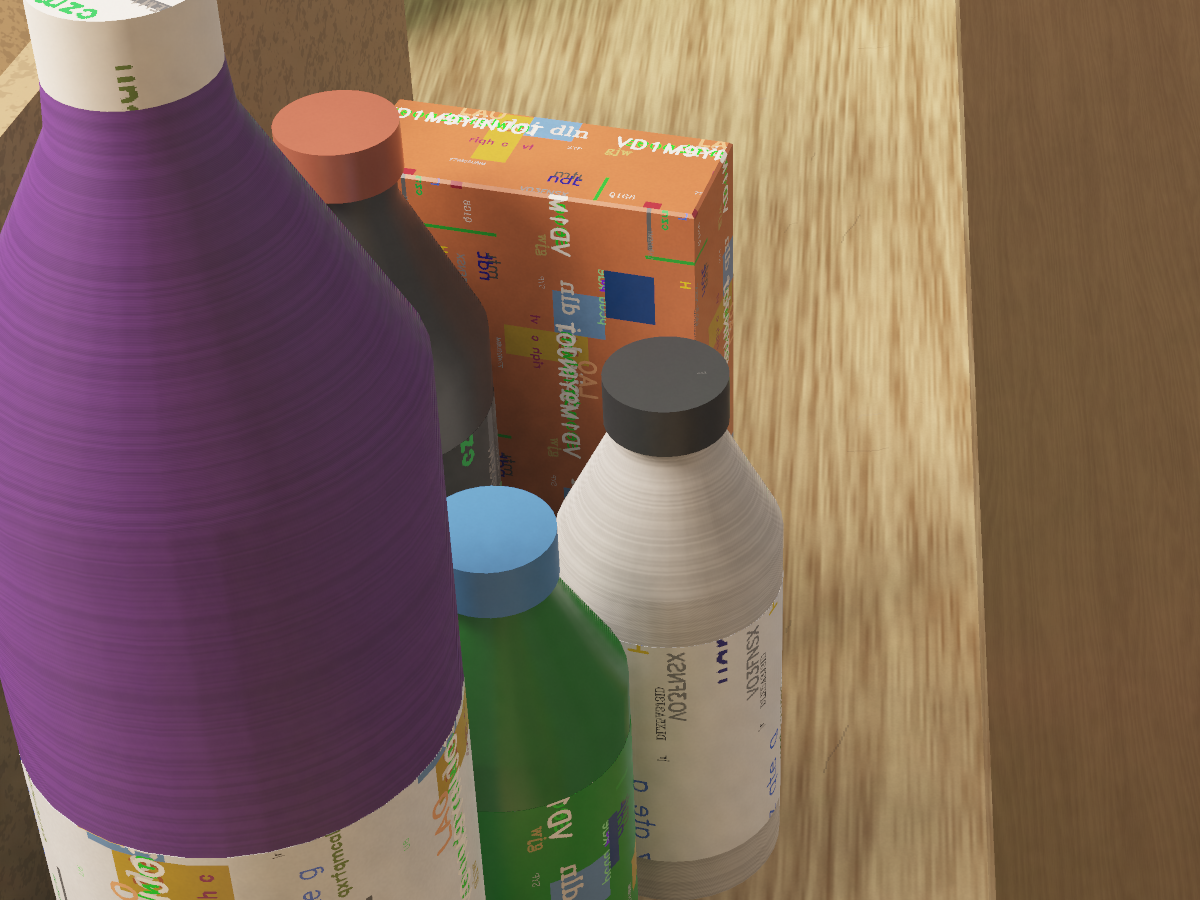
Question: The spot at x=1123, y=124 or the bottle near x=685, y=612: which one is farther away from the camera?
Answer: The spot at x=1123, y=124.

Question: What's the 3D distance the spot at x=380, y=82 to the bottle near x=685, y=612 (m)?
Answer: About 0.270 metres.

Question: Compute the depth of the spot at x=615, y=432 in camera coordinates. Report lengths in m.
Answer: About 0.570 metres.

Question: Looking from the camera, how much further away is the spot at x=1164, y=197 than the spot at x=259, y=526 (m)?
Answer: About 1.843 metres.

